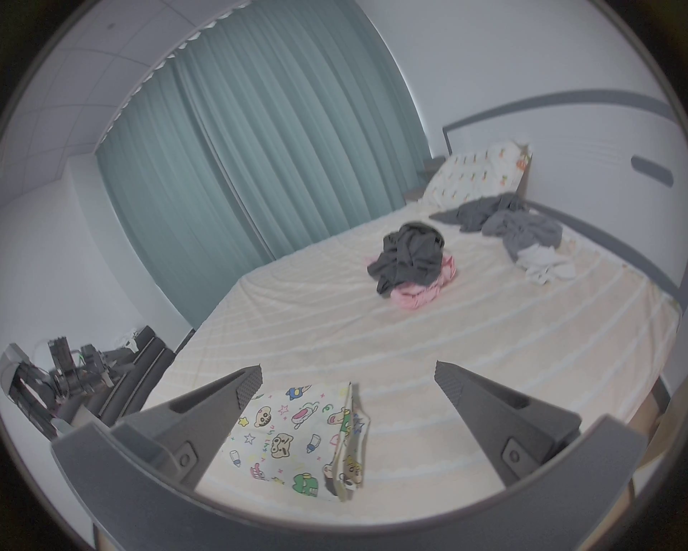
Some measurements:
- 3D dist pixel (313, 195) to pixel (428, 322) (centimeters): 140.5
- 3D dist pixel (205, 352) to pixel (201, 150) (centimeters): 163.5
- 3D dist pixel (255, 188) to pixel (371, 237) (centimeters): 110.5
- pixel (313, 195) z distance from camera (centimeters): 148.0
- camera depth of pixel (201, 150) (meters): 1.176
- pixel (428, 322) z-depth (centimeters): 40.8
